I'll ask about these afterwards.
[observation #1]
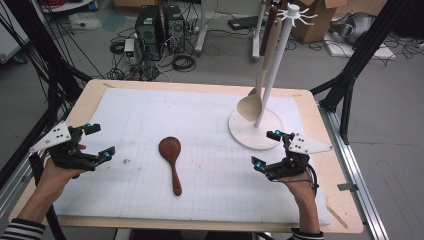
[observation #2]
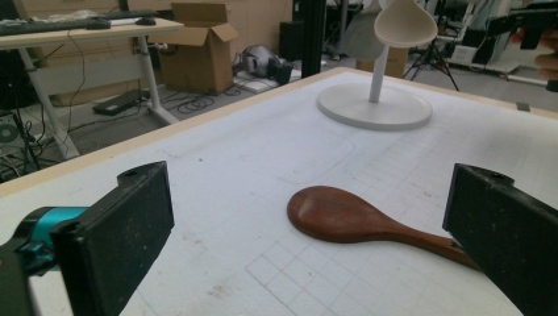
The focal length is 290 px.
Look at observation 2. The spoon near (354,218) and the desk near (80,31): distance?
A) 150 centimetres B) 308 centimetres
A
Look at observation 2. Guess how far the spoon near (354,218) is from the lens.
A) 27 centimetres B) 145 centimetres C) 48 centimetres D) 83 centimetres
A
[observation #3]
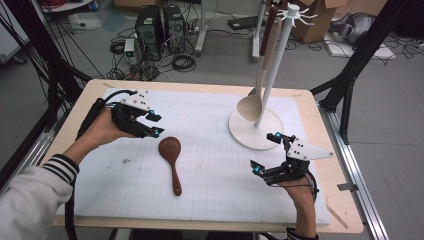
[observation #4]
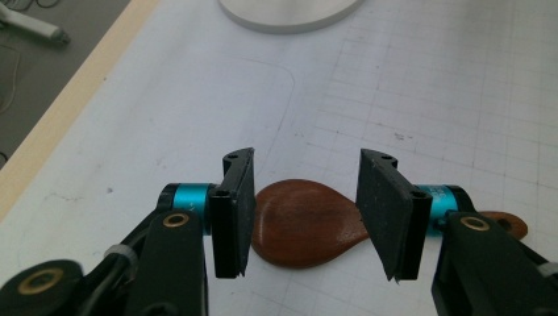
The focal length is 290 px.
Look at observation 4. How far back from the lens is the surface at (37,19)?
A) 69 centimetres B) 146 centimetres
B
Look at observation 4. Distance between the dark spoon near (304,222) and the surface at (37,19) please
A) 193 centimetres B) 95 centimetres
A
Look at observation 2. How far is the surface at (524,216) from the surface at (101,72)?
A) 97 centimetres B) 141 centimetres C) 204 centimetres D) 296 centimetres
C
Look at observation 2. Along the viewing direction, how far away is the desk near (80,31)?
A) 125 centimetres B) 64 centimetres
A
